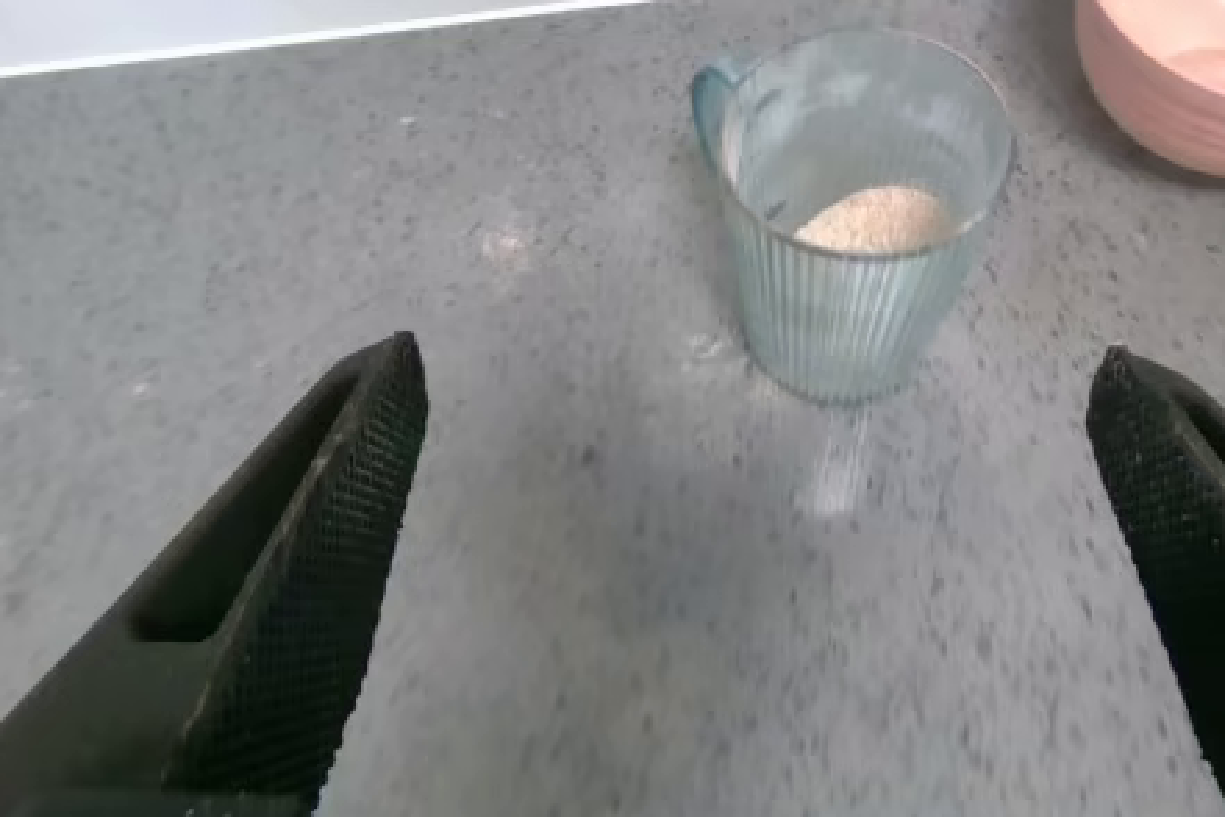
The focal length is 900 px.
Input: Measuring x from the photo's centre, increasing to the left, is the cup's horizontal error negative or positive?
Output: negative
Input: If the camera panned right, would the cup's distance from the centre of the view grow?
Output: no
